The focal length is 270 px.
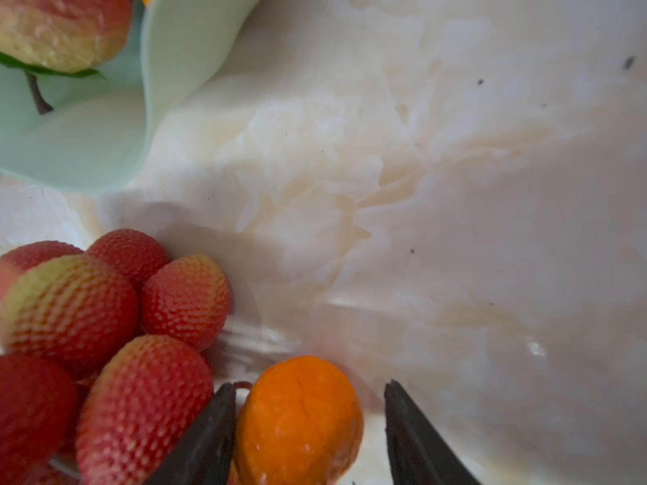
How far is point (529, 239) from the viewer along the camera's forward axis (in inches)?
3.35

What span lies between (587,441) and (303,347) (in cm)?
9.6

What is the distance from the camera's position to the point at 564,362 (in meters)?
0.087

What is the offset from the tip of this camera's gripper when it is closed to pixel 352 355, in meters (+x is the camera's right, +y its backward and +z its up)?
(0.018, -0.017, 0.008)

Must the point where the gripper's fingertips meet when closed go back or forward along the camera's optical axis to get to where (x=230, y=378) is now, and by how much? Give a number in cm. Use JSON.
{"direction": "forward", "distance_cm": 4.3}

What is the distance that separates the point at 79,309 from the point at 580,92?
0.481ft

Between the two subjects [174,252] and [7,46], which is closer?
[7,46]

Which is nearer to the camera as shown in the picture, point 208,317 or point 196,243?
point 208,317

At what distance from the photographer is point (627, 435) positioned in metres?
0.084

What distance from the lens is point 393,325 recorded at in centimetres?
10.3

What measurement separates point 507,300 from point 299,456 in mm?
77

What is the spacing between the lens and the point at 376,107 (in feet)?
0.308

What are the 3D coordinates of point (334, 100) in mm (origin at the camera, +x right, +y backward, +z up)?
(3, -98, 48)

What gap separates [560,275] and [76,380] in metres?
0.142

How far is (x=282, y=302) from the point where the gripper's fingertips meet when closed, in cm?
3.8

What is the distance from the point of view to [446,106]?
87 mm

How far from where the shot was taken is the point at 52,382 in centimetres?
6.3

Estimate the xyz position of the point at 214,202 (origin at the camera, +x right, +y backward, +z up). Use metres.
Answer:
(-0.051, -0.124, 0.017)

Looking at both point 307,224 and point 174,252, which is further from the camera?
point 174,252

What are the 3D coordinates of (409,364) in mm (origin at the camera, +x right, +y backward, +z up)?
(32, -103, -43)

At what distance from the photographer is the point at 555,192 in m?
0.081

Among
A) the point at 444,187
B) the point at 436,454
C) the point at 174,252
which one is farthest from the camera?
the point at 174,252

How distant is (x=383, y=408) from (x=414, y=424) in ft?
0.130

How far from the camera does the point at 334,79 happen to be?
97mm

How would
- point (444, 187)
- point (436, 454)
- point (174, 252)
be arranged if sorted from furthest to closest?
point (174, 252) > point (444, 187) > point (436, 454)

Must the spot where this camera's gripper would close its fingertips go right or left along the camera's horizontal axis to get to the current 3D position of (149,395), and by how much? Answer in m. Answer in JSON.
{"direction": "left", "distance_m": 0.041}
